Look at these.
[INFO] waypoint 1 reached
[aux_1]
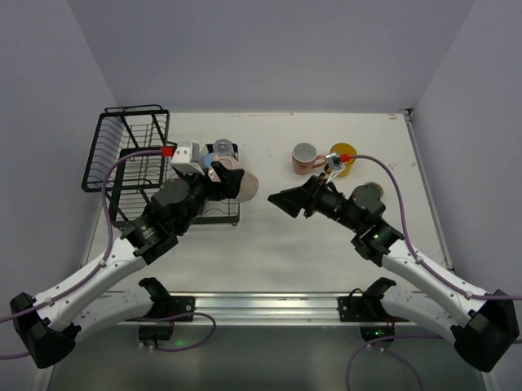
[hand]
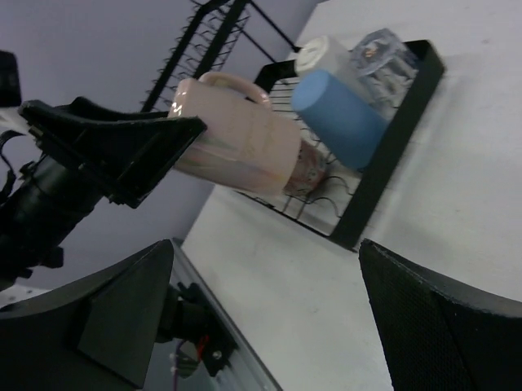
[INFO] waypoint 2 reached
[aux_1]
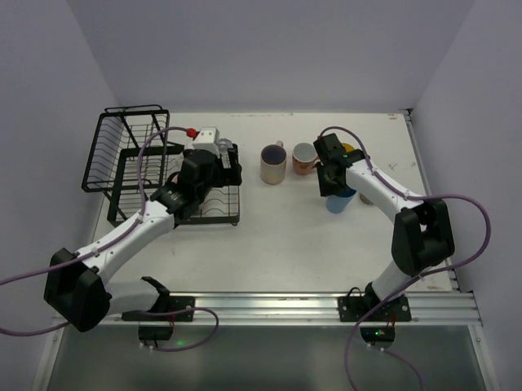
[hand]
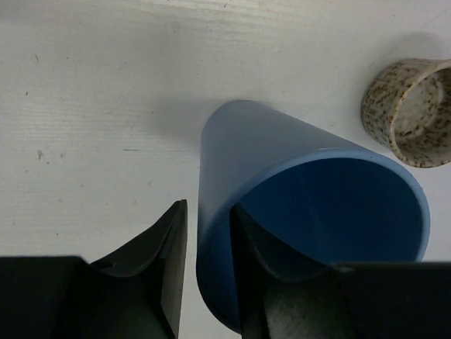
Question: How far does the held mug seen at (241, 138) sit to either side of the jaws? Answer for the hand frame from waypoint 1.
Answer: left: 2.2cm

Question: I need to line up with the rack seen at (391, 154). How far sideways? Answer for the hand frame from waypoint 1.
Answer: right: 15.6cm

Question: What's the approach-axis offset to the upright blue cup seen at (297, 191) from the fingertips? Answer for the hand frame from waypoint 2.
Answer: 2.7cm

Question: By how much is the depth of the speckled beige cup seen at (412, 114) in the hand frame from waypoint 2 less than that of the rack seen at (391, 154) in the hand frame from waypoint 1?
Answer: 17.2cm

